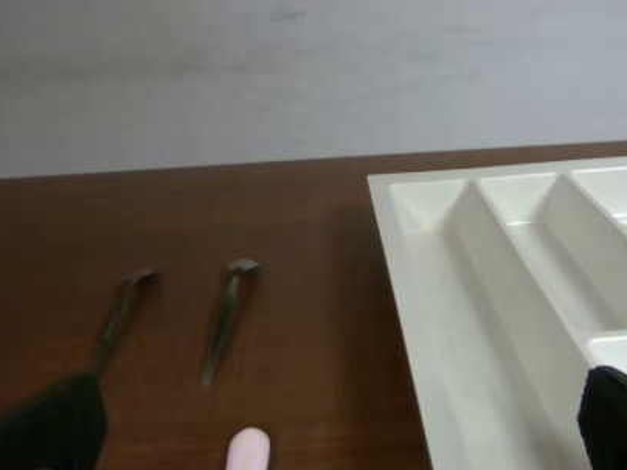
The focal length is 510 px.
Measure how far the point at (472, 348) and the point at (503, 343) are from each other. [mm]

Approx. 23 mm.

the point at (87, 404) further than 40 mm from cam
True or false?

True.

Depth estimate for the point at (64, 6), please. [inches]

Approx. 21.4 in.

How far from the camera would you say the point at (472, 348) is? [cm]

Approx. 34.8 cm.

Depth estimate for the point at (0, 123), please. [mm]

Approx. 610 mm.

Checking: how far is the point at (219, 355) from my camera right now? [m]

Approx. 0.358 m.

